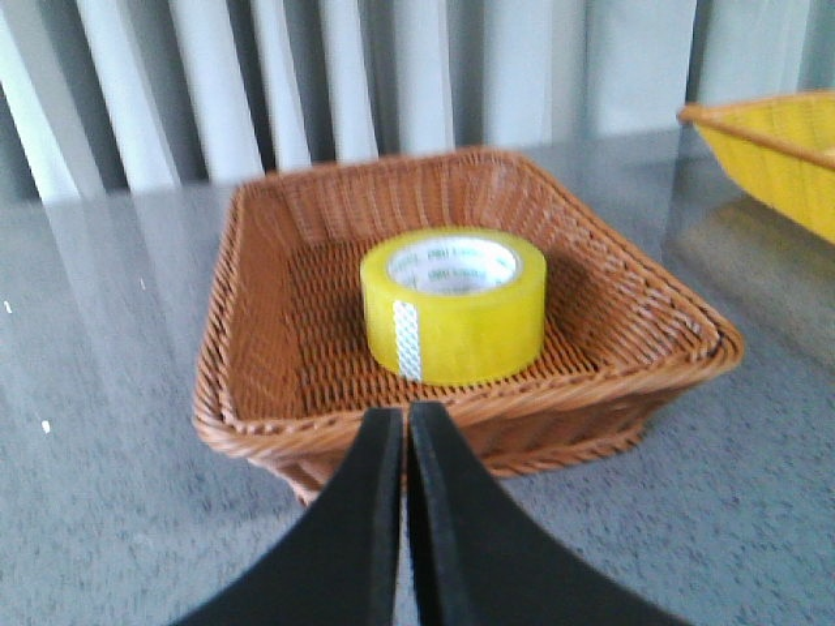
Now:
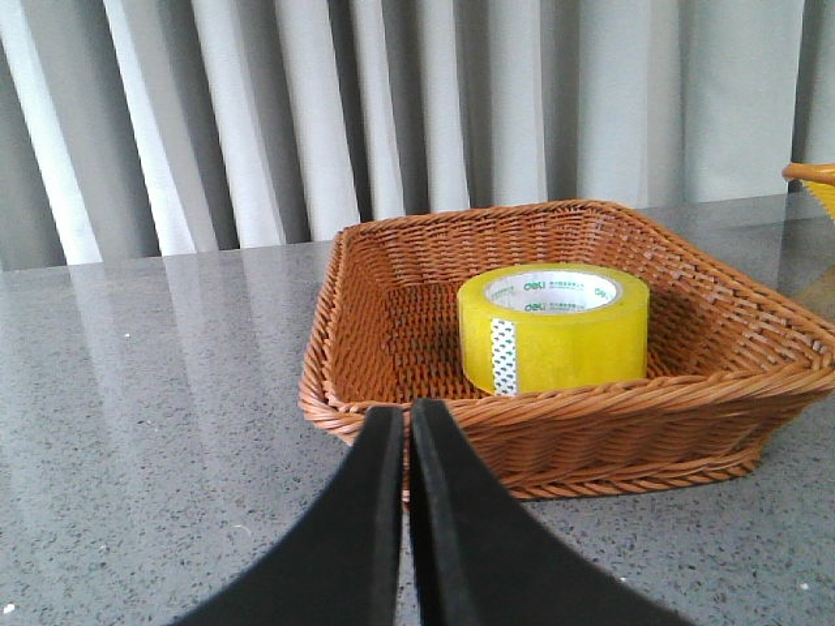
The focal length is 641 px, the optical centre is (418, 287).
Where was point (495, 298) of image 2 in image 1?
[398, 271]
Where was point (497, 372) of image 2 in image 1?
[402, 354]
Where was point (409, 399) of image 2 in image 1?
[314, 382]
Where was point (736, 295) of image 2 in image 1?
[626, 267]
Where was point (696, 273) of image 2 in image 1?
[590, 239]
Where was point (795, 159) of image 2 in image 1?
[689, 93]
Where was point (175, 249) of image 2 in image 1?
[56, 194]
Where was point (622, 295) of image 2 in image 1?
[521, 271]
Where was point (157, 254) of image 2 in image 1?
[35, 197]
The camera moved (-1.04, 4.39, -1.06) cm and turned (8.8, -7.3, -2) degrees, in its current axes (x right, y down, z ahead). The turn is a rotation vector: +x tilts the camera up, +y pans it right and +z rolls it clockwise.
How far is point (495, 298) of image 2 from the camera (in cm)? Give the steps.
In image 1: (398, 271)
Lens distortion: small
Corrected for the turn = (398, 271) rotated by (-8.8, 7.3, 2) degrees = (479, 371)
Shift in y = 371 - 298 = 73 px
Pixels from centre = 371 - 287 = 84 px
Depth = (focal length * move down - pixels from centre * move ahead) / shift = (641 * 4.39 - 84 * (-1.06)) / 73 = (2813.99 - (-89.04)) / 73 = 2903.03 / 73 = 39.8 cm
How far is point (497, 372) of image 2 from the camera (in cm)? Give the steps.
In image 1: (402, 354)
Lens distortion: small
Corrected for the turn = (402, 354) rotated by (-8.8, 7.3, 2) degrees = (481, 457)
Shift in y = 457 - 372 = 85 px
Pixels from centre = 457 - 287 = 170 px
Depth = (focal length * move down - pixels from centre * move ahead) / shift = (641 * 4.39 - 170 * (-1.06)) / 85 = (2813.99 - (-180.2)) / 85 = 2994.19 / 85 = 35.2 cm
